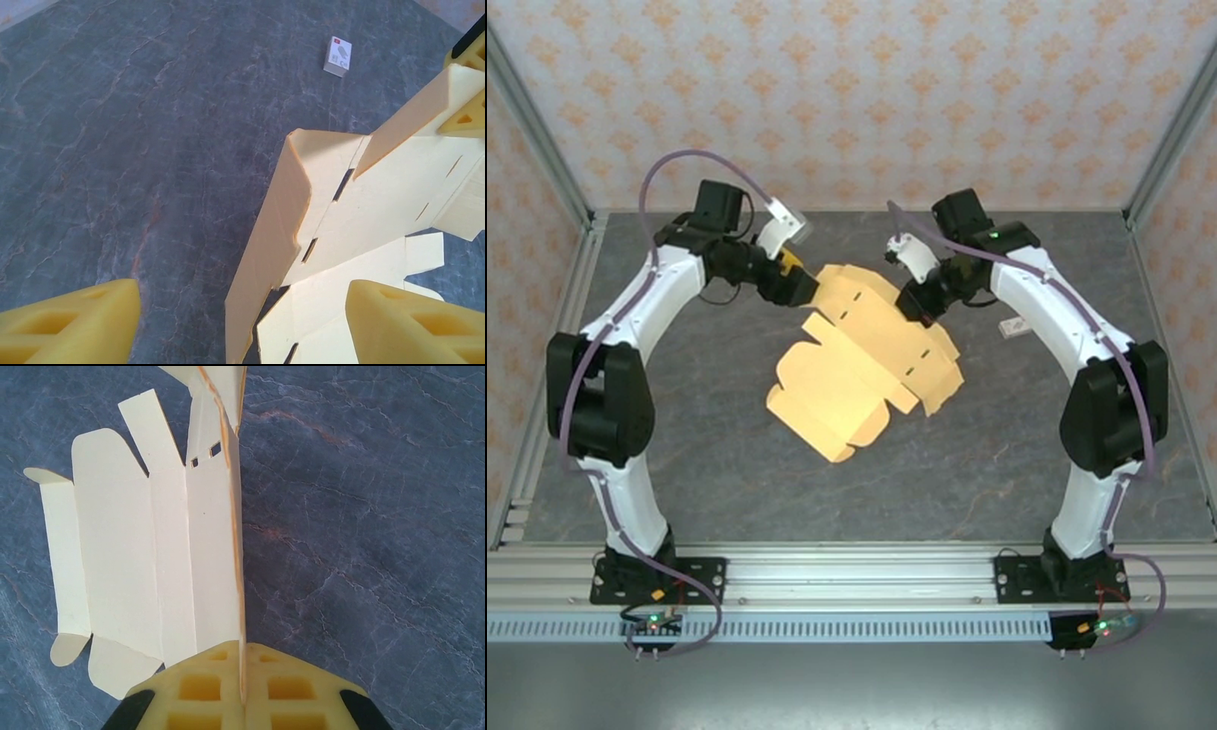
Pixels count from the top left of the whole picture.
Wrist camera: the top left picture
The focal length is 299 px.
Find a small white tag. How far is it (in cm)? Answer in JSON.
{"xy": [338, 55], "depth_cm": 40.5}
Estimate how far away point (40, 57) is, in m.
0.311
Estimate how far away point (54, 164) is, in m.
0.271
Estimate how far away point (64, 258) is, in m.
0.243
